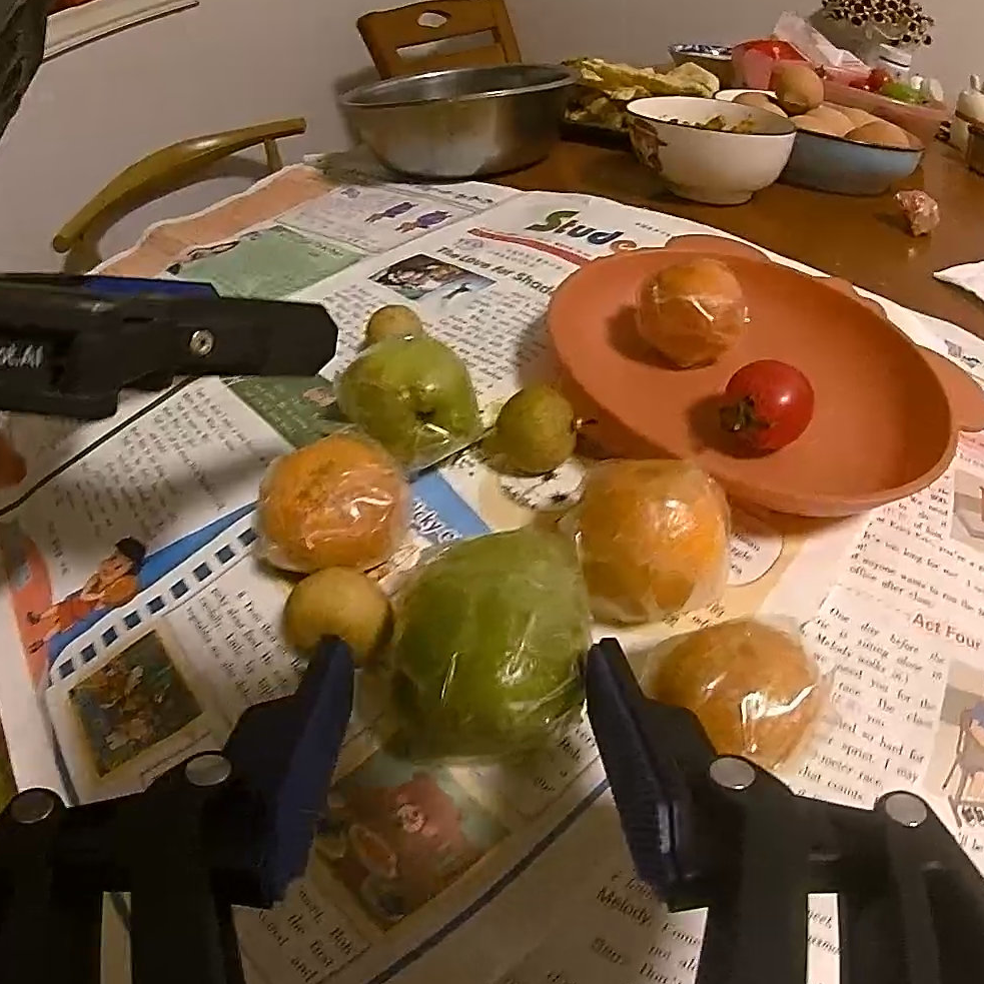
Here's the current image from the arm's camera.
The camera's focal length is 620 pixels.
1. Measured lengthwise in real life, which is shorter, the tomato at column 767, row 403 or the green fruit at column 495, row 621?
The tomato
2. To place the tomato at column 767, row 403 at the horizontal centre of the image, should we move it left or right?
Left
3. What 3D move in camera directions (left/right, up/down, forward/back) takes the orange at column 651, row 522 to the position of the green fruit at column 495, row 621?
Left by 0.036 meters; down by 0.018 meters; back by 0.017 meters
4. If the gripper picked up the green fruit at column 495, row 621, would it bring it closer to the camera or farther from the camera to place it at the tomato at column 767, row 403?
Farther
